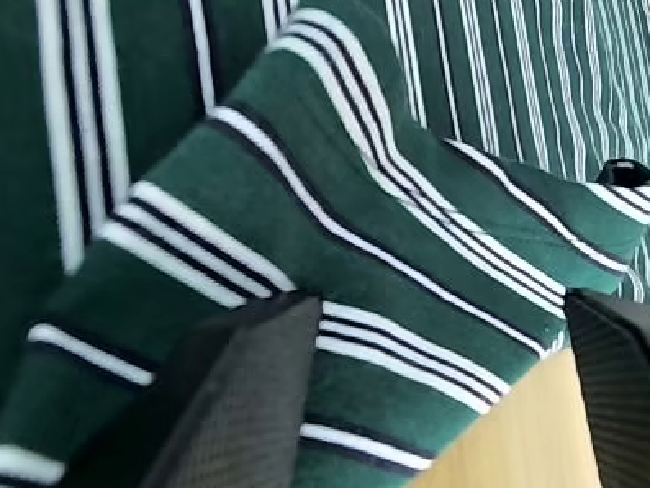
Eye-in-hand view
* **the point at x=475, y=231 observed depth:** 0.139 m
* **the point at x=600, y=215 depth (from camera):** 0.156 m
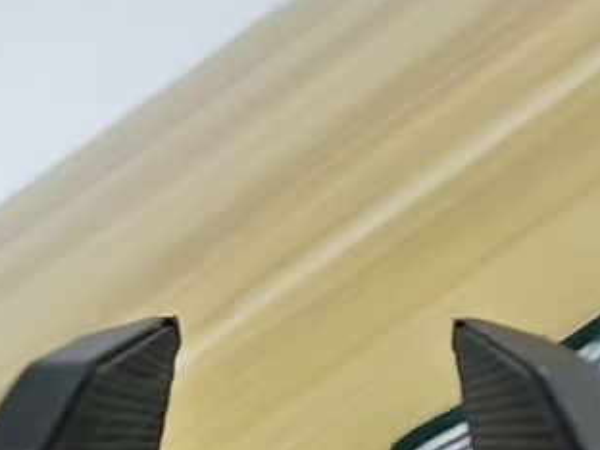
* **the point at x=183, y=29 observed depth:** 0.488 m
* **the point at x=254, y=187 depth (from camera):** 0.344 m
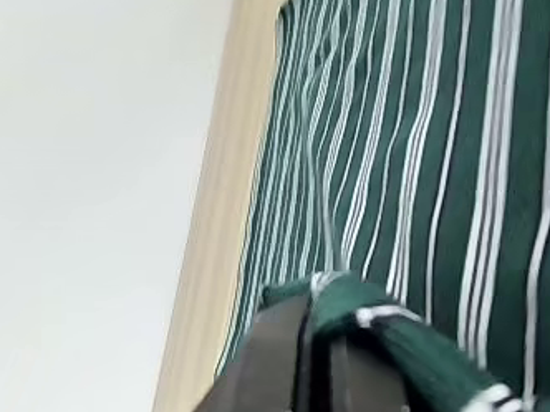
* **the point at x=159, y=209 observed depth:** 0.735 m
* **the point at x=35, y=162 depth (from camera):** 0.699 m
